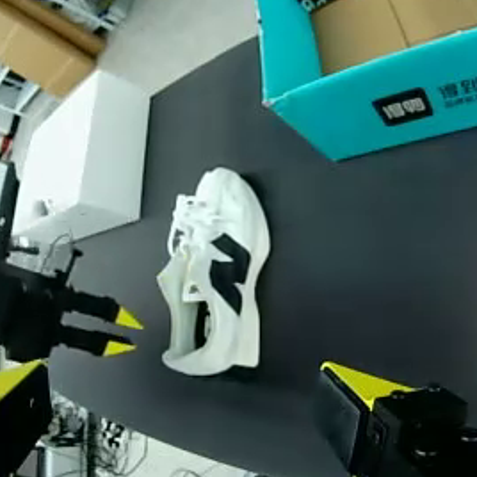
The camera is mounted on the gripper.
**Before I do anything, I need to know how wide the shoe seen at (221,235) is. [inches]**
around 4.8in

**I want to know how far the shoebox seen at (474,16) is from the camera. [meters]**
around 0.313m

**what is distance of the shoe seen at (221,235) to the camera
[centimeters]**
around 48.5cm

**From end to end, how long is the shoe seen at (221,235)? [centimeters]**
around 27.9cm

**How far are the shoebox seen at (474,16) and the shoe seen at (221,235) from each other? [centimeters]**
around 46.2cm

